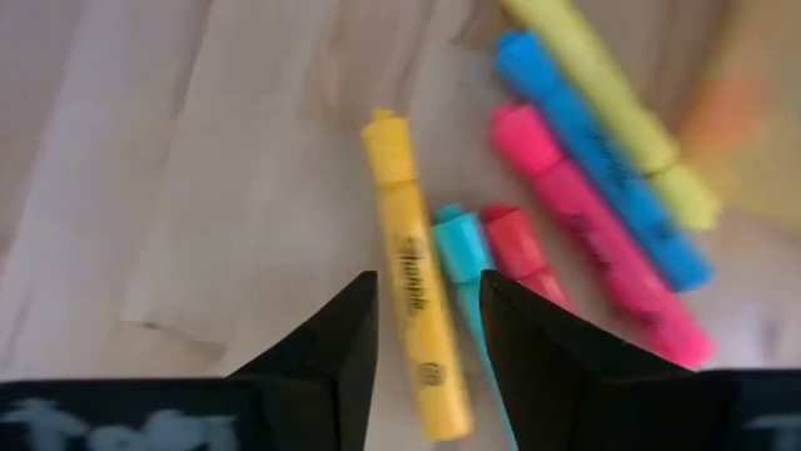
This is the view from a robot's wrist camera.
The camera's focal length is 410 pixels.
Query: Along the direction of approach, how far does the blue cap at <459, 238> lie ahead of the tips? Report lengths in metres. Round it. Use a full sentence.
Result: Counting only the direction the gripper points, the blue cap at <459, 238> is ahead of the jaw tips by 0.04 metres.
Query: Give me the fingertip distance to the long yellow marker at <418, 290>. Report lengths in metres. Round it. Use a full sentence.
Result: Distance from the claw tips to the long yellow marker at <418, 290> is estimated at 0.04 metres.
Query: hmm, the blue cap at <459, 238>... left of my hand or right? Use a full sentence.
Result: With the gripper as reference, the blue cap at <459, 238> sits to the right.
